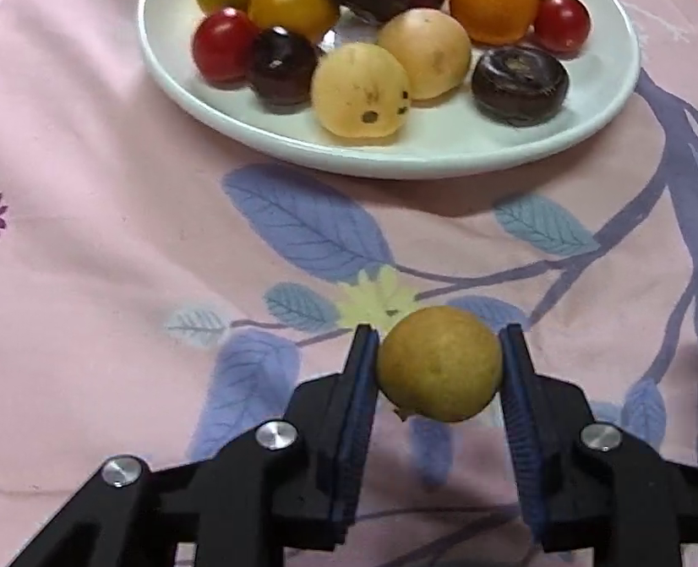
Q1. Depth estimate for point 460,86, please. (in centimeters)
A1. It's about 22.3 cm away.

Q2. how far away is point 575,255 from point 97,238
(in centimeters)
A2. ~18.5 cm

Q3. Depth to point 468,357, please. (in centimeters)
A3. Somewhere near 10.8 cm.

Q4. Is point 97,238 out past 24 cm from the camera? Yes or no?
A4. no

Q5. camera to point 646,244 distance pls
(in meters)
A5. The camera is 0.190 m from point 646,244.

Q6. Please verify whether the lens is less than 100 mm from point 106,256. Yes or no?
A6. no

